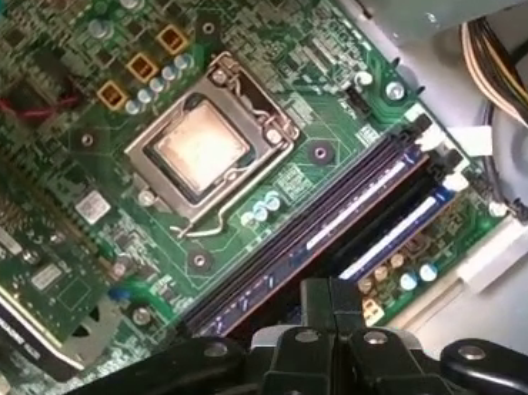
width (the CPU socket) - 2.6 inches
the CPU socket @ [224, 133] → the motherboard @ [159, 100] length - 1.3 inches
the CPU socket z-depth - 9.9 inches
